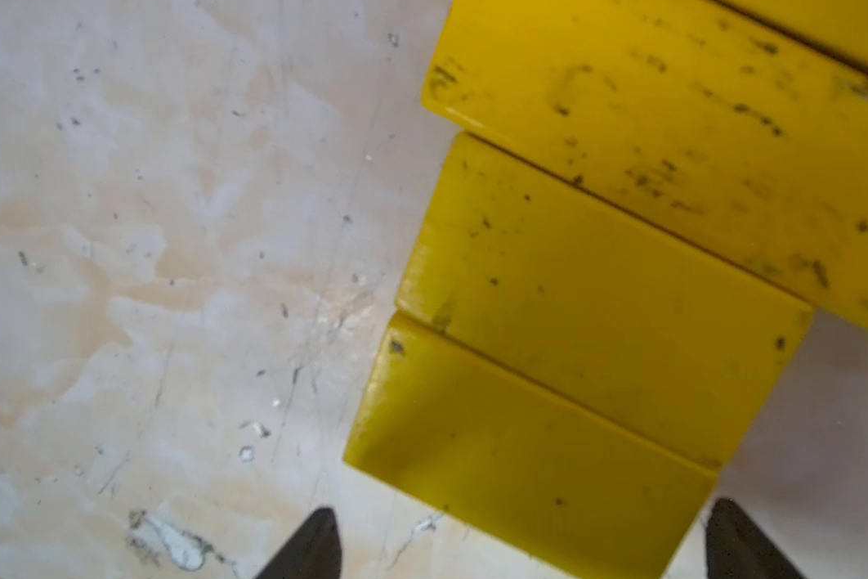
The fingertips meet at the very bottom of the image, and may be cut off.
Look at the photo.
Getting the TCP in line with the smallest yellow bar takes 0.3 cm to the right and 1.2 cm up.
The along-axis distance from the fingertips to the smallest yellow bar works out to 0.6 cm.
